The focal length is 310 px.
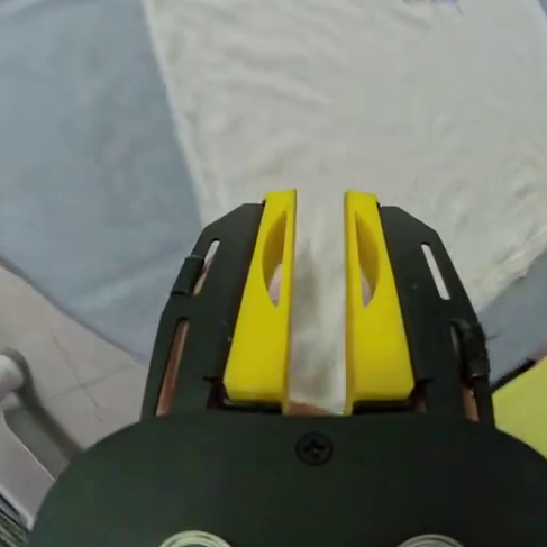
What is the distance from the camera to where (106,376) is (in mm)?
1196

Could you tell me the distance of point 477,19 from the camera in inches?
11.33

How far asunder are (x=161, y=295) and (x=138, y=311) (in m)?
0.024

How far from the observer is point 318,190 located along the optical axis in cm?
27.2

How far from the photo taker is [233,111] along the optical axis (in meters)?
0.245

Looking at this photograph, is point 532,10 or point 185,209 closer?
point 185,209

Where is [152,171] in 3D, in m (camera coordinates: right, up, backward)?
(-0.101, 0.079, -0.240)

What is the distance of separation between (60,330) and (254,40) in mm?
1302

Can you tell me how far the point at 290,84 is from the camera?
0.251 metres

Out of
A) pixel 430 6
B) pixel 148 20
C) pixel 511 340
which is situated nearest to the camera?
pixel 148 20

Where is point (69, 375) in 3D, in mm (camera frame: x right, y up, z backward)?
(-849, -458, -1170)

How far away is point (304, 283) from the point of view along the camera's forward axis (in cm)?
28.2

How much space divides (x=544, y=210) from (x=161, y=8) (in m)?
0.567

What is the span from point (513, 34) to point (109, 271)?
25.39 inches

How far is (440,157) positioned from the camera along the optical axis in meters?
0.299

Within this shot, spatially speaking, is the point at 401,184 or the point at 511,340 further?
the point at 511,340

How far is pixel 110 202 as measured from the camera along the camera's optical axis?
0.777 feet

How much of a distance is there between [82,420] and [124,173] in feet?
4.689

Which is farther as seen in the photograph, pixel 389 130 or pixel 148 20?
pixel 389 130

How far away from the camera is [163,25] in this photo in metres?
0.216

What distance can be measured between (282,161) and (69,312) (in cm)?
22.7

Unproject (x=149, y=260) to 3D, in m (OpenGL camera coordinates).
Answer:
(-0.101, 0.008, -0.251)

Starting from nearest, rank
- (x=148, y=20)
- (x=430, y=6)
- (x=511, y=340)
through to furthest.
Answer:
(x=148, y=20) → (x=430, y=6) → (x=511, y=340)
